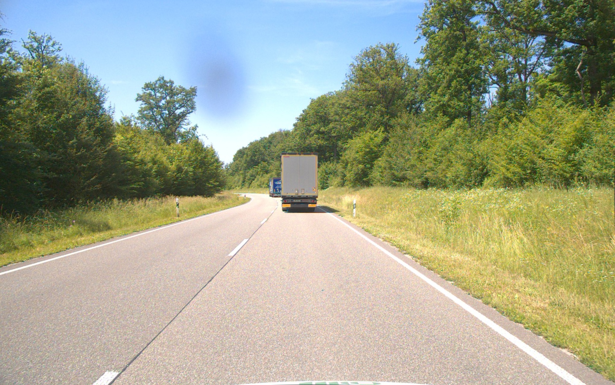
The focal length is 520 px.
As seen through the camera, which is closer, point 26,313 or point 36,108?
point 26,313

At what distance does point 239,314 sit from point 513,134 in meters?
20.6

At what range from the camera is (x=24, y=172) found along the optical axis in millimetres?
20586

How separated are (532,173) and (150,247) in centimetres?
1567

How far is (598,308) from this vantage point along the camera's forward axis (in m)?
6.78

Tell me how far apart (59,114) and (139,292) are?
24345mm

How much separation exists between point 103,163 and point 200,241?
17.1 metres

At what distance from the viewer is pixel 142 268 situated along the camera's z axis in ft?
33.2

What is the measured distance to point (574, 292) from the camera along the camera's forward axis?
842 cm

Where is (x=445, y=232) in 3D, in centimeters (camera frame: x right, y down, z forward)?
(447, 137, 1745)

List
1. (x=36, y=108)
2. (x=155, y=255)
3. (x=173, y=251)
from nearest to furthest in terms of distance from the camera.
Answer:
1. (x=155, y=255)
2. (x=173, y=251)
3. (x=36, y=108)

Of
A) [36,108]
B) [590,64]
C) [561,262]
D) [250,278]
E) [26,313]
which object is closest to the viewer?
[26,313]

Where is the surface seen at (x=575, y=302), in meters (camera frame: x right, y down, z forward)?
(3.64, 1.48, 7.16)

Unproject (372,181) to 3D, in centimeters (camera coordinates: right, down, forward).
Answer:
(749, -92, 6476)

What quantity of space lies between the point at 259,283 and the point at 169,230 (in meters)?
11.6

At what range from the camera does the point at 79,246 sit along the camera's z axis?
13981 mm

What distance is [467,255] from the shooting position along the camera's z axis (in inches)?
501

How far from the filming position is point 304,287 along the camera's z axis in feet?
27.1

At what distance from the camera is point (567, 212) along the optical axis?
13.8 m

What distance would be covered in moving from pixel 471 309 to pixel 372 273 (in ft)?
10.2

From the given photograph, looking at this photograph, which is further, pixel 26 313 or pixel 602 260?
pixel 602 260

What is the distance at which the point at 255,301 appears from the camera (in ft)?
23.7

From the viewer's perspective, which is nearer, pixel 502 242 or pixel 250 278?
pixel 250 278
